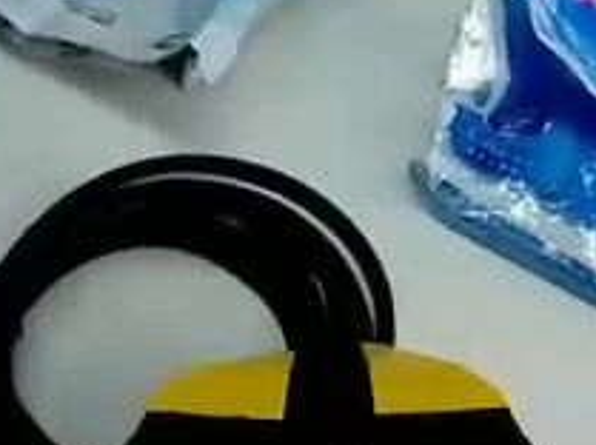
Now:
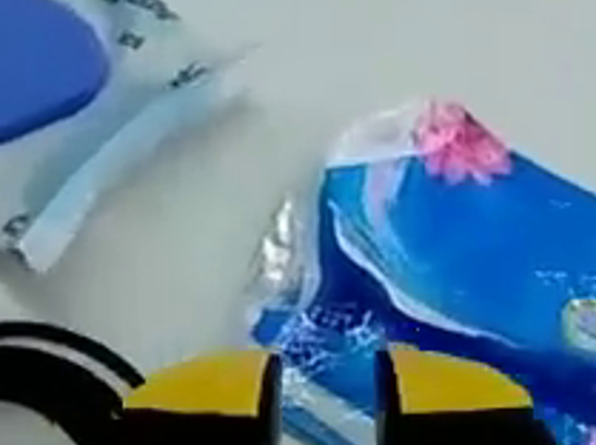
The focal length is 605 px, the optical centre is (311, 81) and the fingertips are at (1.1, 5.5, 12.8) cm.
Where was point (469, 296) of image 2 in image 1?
out of view
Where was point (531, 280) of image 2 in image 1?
out of view
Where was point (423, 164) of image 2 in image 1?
out of view
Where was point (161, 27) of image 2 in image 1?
out of view
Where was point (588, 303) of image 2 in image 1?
out of view
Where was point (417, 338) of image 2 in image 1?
out of view
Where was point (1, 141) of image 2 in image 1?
out of view
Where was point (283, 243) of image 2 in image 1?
[474, 40]
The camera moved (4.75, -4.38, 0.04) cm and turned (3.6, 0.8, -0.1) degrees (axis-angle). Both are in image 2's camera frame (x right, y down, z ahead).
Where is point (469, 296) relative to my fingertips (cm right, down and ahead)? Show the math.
In image 1: out of view, so can't triangulate
Depth by eye ≈ 14.5 cm
Right of the camera ≈ 4.1 cm
Down from the camera ≈ 5.5 cm
From the fingertips = (right, down, depth) − fingertips = (4.1, 5.5, 14.5) − (1.1, 5.5, 12.8) = (3.0, 0.0, 1.7) cm
Between the fingers? no
